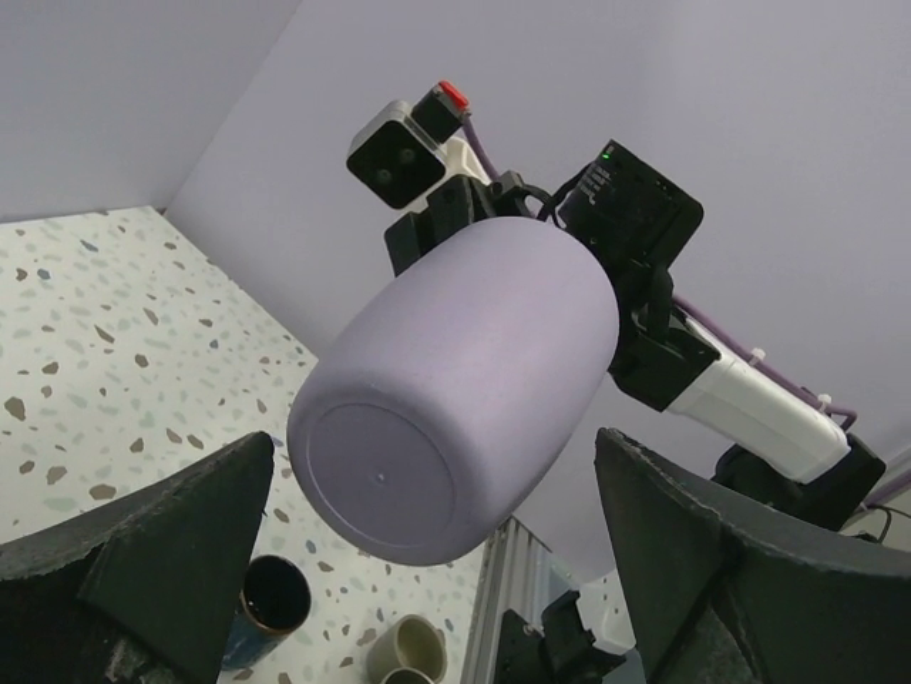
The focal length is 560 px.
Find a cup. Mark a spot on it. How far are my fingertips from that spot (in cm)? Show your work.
Where the fingertips would meet: at (433, 438), depth ≈ 14.8 cm
Cup: at (413, 644), depth ≈ 55.9 cm
Forward = object depth - fingertip depth = 55.9 - 14.8 = 41.1 cm
Right of the fingertips ≈ -4.4 cm
Down from the fingertips ≈ 27.7 cm
Distance = sqrt(forward^2 + right^2 + down^2) = sqrt(41.1^2 + (-4.4)^2 + 27.7^2) = 49.8 cm
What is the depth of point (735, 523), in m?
0.083
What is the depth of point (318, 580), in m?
0.567
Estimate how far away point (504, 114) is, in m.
0.737
